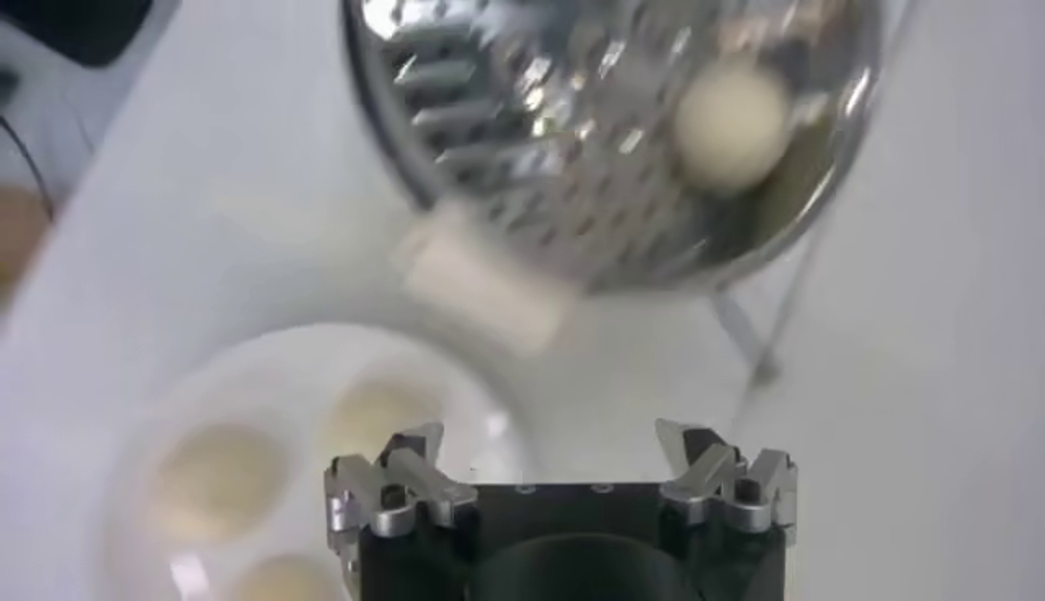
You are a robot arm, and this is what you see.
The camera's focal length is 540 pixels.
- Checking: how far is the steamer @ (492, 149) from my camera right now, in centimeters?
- 30.5 cm
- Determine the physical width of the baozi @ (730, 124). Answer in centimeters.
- 6.7 cm
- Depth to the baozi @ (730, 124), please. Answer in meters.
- 0.316 m
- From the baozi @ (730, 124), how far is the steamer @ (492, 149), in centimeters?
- 14.0 cm
